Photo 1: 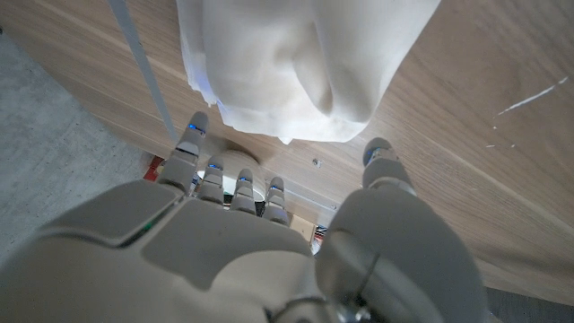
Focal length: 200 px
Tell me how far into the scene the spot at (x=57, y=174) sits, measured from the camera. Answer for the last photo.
48.6 cm
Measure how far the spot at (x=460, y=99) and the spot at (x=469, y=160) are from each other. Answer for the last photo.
9.0 cm
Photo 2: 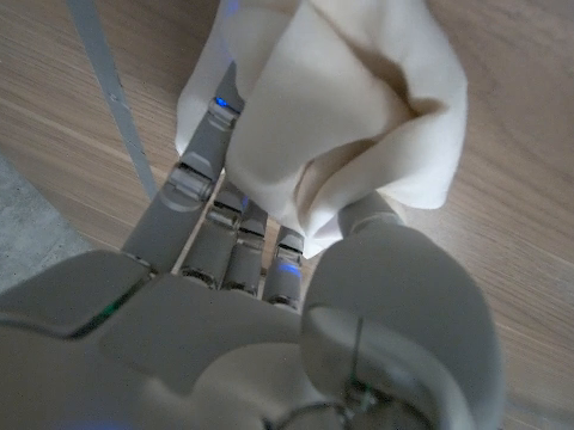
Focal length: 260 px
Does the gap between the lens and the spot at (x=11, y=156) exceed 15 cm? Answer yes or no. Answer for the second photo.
Yes
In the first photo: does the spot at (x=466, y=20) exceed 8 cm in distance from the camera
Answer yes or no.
Yes
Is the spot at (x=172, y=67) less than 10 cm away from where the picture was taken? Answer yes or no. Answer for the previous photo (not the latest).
No
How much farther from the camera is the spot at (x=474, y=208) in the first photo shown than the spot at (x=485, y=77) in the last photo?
18.6 cm
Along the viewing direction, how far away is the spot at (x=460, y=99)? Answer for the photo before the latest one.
15.5 cm
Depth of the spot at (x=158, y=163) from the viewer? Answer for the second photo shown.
24.3 cm
